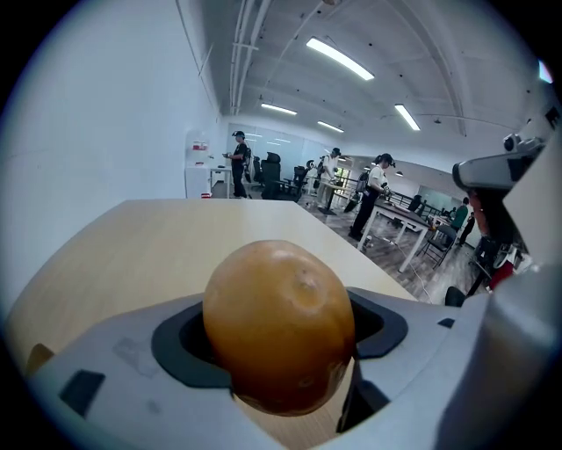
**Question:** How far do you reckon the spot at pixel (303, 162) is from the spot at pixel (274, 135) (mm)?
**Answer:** about 1591 millimetres

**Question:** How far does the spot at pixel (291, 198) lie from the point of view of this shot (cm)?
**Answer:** about 211.0 centimetres

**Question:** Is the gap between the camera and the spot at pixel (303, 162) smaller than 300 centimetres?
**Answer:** no

